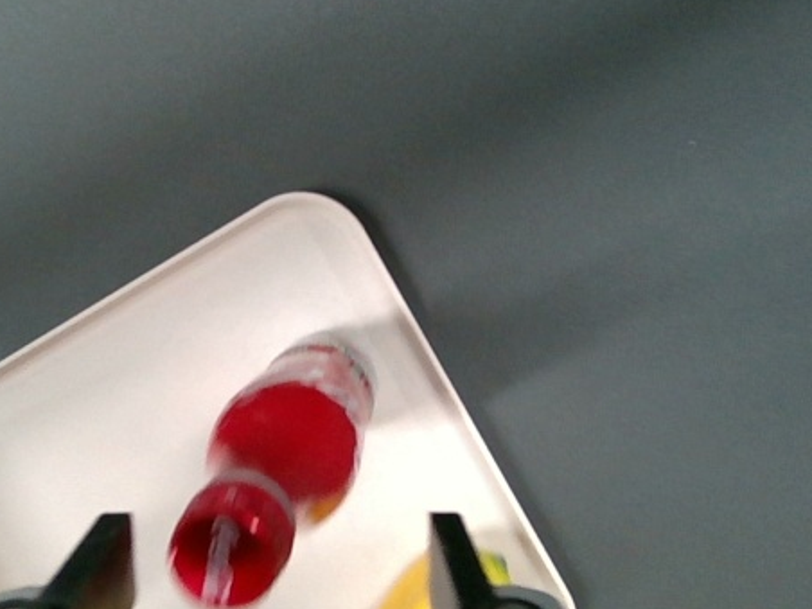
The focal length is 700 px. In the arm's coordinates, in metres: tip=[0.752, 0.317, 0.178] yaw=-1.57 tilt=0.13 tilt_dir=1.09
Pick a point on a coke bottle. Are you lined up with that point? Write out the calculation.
Coke bottle: pixel (281, 446)
Where the gripper would land: (285, 509)
Error right in the image: about -0.006 m
Error up in the image: about 0.008 m
Image right, in the arm's axes = (cos(yaw), sin(yaw)) = (cos(-1.57), sin(-1.57)) = (0.001, -1.000)
Image up, in the arm's axes = (-sin(yaw), cos(yaw)) = (1.000, 0.001)
Move = error right * image right + error up * image up = -0.006 * (0.001, -1.000) + 0.008 * (1.000, 0.001) = (0.008, 0.006) m
Goal = tip + move = (0.752, 0.317) + (0.008, 0.006) = (0.760, 0.323) m
Distance to move = sqrt(0.008^2 + 0.006^2) = 0.010 m
Lined up (within 0.02 m)? 0.010 < 0.02, so yes
